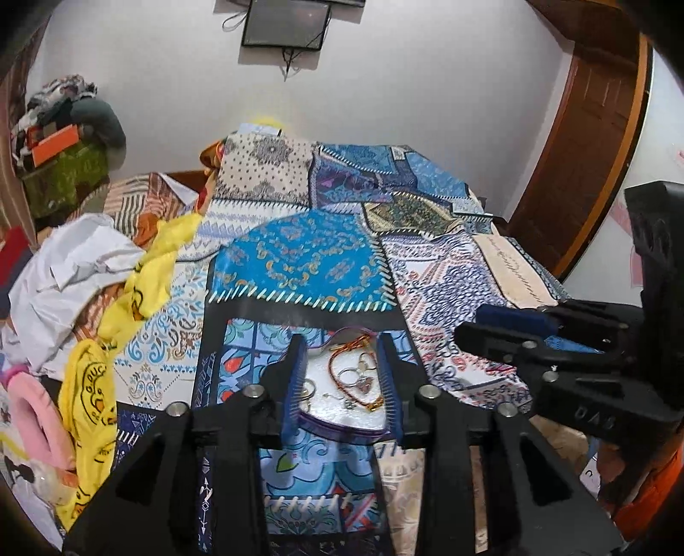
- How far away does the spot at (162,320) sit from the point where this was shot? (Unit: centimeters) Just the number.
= 23.0
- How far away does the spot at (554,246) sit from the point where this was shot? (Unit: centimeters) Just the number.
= 149.4
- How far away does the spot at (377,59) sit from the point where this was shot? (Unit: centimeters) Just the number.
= 105.6
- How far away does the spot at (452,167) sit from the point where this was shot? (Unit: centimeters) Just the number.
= 164.6
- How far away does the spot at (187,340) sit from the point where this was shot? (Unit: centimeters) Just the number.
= 23.6
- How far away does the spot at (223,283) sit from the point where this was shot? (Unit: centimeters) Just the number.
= 26.7
